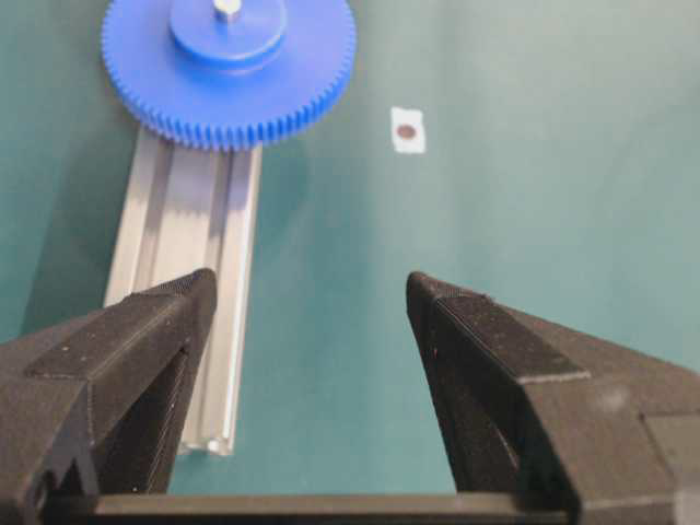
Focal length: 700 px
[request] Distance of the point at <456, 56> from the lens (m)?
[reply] 0.436 m
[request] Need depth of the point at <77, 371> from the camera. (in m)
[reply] 0.099 m
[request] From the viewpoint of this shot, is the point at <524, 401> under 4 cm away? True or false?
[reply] False
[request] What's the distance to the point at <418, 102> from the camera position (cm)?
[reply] 41.5 cm
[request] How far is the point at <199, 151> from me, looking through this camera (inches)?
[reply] 13.8 in
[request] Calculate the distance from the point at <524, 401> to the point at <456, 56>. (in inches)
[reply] 14.9 in
